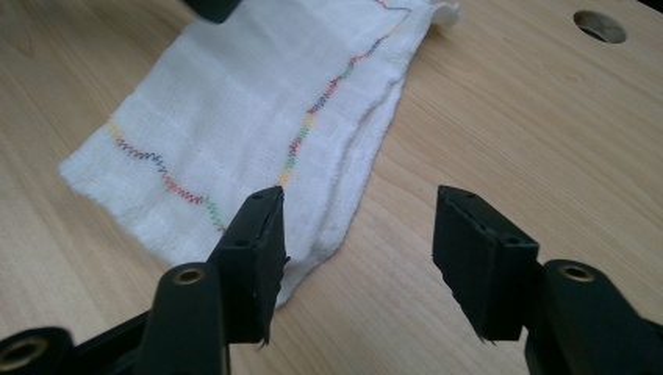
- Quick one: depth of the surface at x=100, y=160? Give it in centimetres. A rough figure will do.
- It's 17 cm away.
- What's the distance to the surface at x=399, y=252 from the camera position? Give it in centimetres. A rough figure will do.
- 17 cm, roughly.
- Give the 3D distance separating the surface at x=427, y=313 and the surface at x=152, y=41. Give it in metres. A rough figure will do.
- I get 0.24 m.
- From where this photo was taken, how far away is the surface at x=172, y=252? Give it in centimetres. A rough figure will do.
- 16 cm from the camera.
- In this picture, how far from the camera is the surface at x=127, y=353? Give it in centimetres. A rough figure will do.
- Approximately 6 cm.
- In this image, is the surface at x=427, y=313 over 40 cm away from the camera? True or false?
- false
